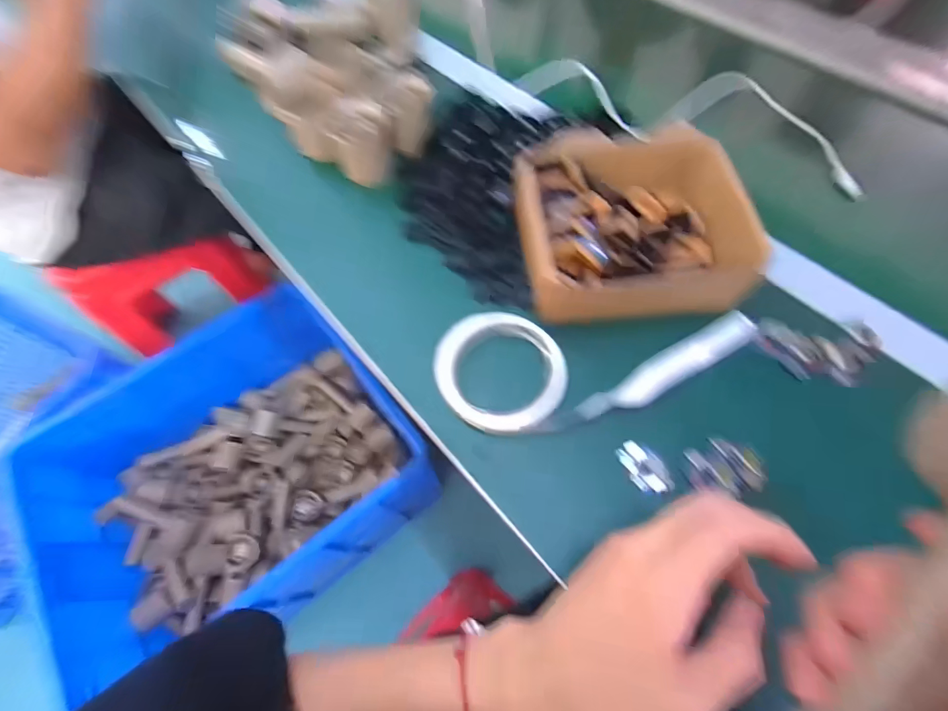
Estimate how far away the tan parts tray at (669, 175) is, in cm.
35.5
